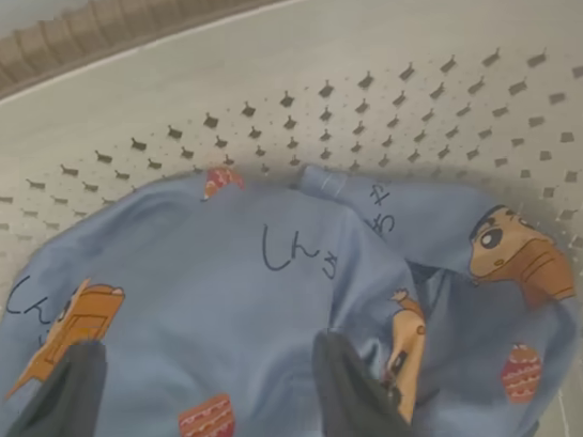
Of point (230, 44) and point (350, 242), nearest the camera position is point (230, 44).
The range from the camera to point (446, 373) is 18.0 cm.
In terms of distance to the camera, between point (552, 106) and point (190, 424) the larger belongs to point (552, 106).
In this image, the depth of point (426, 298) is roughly 20.4 cm.
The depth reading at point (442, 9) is 14.4 cm.
